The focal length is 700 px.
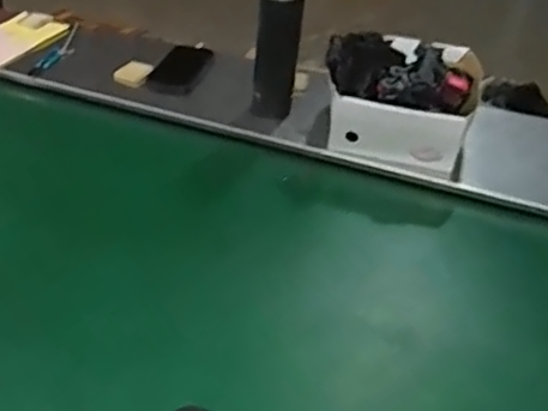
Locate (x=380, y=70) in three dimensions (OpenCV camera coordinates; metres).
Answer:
(0.153, -0.201, 1.068)

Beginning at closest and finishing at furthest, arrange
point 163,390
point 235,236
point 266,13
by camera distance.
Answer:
point 163,390 → point 235,236 → point 266,13

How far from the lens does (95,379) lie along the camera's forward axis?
0.708 m

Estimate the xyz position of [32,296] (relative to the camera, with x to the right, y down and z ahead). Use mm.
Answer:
(-263, 101, 744)

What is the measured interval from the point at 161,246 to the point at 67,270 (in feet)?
0.388

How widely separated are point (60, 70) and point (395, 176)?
0.583m

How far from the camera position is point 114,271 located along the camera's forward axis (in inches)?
30.67

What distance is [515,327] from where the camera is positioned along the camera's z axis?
858mm

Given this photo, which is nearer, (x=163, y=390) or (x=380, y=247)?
(x=163, y=390)

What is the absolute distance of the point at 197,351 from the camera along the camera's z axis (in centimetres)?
75.3

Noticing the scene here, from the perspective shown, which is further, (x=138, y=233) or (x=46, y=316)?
(x=138, y=233)

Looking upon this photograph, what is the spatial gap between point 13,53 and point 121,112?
314 millimetres

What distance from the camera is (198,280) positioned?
818 mm

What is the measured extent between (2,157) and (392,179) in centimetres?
54.4

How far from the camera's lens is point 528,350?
834mm

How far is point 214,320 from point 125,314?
10.0cm

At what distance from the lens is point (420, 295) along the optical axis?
2.942 feet

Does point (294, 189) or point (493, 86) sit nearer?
point (294, 189)

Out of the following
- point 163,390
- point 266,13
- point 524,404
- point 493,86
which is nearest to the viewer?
point 163,390

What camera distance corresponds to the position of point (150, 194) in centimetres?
89.7

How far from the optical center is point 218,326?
783 millimetres

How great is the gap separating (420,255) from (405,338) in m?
0.134

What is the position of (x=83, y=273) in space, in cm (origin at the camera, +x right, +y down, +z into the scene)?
(-21.3, 7.7, 76.6)
